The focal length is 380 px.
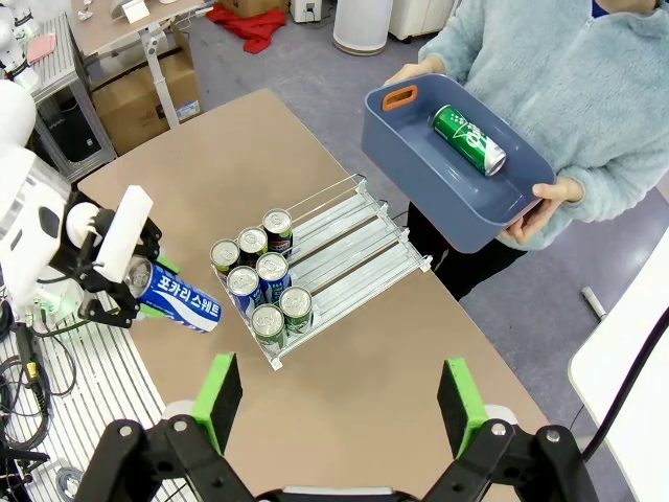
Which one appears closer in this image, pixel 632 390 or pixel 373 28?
pixel 632 390

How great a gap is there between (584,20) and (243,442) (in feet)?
2.975

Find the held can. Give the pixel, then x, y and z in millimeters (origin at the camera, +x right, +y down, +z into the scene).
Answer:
[180,297], at (-182, 44, 423)

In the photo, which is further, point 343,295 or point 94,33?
point 94,33

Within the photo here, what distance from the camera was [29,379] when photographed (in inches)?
26.68

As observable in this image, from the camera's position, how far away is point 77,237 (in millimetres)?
264

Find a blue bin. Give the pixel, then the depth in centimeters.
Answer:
[418, 167], 52.5 centimeters

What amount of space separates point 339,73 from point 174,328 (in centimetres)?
214.7

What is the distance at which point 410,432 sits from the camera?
2.070ft

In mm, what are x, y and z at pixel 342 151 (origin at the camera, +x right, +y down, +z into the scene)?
(49, -604, 2032)

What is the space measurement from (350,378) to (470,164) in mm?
443

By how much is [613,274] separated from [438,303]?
6.074 feet

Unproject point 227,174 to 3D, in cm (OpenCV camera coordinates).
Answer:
(-25.0, -20.2, 84.9)

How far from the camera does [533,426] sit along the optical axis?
0.639m

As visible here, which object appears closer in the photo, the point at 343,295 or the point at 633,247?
the point at 343,295

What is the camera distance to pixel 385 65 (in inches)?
93.66

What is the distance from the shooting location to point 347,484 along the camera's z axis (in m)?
0.586

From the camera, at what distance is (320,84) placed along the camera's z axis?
2.245 metres

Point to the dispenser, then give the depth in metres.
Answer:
[355, 246], 0.784 metres

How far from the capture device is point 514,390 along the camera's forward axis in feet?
2.194
